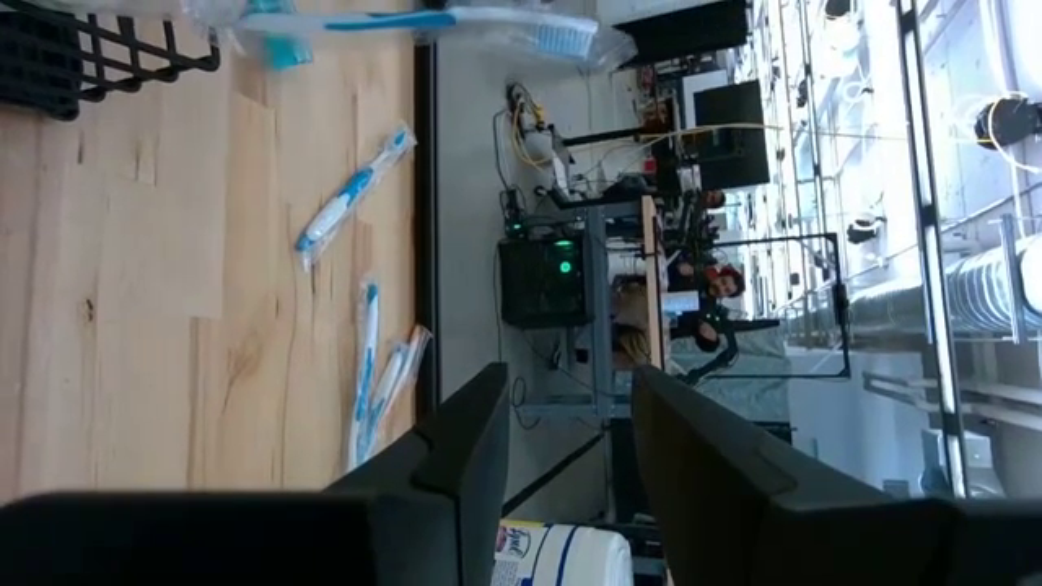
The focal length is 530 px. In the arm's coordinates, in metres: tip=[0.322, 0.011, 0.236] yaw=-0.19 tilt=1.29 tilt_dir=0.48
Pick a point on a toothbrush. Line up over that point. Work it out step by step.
Toothbrush: at (319, 230)
Where the gripper would land: left of the image
Error right in the image ~ 0.190 m
Error up in the image ~ 0.146 m
Image right, in the arm's axes = (cos(yaw), sin(yaw)) = (cos(-0.19), sin(-0.19)) = (0.982, -0.189)
Image up, in the arm's axes = (-sin(yaw), cos(yaw)) = (0.189, 0.982)
Move = error right * image right + error up * image up = 0.190 * (0.982, -0.189) + 0.146 * (0.189, 0.982) = (0.214, 0.107) m
Target = tip + move = (0.322, 0.011) + (0.214, 0.107) = (0.536, 0.118) m
Distance to move = sqrt(0.214**2 + 0.107**2) = 0.239 m
Lined up already (within 0.02 m)? 0.239 >= 0.02, so no
